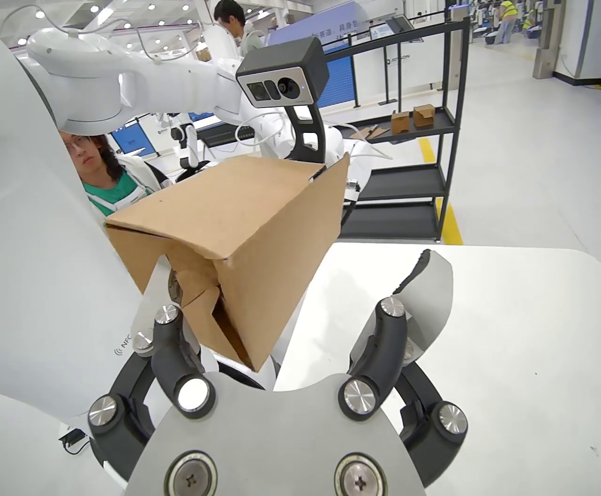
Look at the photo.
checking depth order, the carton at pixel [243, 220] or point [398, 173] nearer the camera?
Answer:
The carton at pixel [243, 220].
